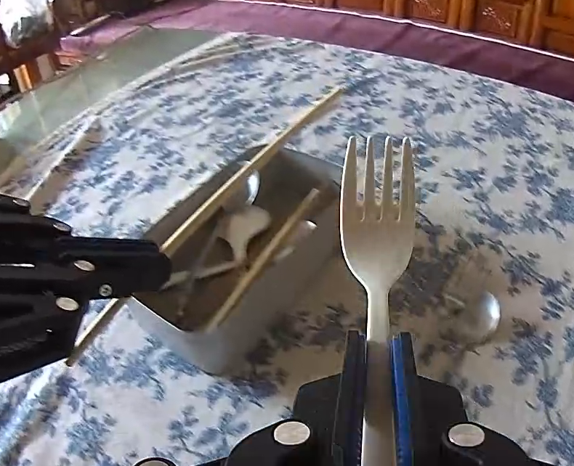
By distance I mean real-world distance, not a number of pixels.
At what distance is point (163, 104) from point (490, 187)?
49.3 centimetres

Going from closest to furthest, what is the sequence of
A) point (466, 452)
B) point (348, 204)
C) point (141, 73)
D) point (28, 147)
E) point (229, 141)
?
point (466, 452) → point (348, 204) → point (229, 141) → point (28, 147) → point (141, 73)

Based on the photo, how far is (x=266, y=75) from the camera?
27.65 inches

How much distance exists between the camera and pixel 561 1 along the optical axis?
96.1 centimetres

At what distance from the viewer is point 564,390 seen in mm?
267

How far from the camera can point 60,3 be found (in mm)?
1491

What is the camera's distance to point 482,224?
15.86 inches

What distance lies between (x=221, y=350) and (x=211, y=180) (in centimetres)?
17.1

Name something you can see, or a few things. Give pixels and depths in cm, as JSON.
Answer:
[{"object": "pale fork", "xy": [378, 242], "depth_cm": 14.6}]

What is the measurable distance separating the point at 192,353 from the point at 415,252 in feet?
0.695

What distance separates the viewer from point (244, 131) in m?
0.572

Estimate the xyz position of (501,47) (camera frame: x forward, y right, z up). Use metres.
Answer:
(1.026, 0.554, 0.507)

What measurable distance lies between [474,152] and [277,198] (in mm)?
244

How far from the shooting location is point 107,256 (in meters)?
0.171

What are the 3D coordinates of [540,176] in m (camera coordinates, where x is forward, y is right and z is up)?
(0.452, 0.288, 0.068)

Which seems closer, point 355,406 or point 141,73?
point 355,406

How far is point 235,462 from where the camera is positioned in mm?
73

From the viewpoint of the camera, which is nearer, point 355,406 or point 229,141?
point 355,406
